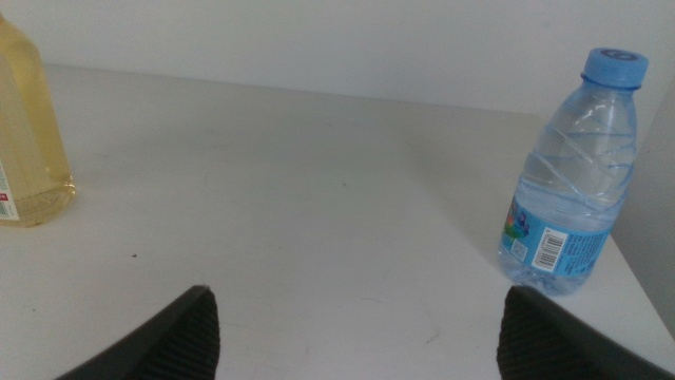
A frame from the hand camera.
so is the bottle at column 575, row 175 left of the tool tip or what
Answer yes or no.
no
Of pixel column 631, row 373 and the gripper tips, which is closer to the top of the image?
the gripper tips
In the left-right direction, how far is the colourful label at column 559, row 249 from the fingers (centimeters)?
right by 13.7 cm
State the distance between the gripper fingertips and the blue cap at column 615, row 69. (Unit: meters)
roughly 0.229 m
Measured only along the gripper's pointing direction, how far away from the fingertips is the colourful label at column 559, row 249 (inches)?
roughly 7.1 in
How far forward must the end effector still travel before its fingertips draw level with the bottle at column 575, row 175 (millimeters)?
roughly 178 mm
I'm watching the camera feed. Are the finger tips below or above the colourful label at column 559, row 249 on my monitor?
below
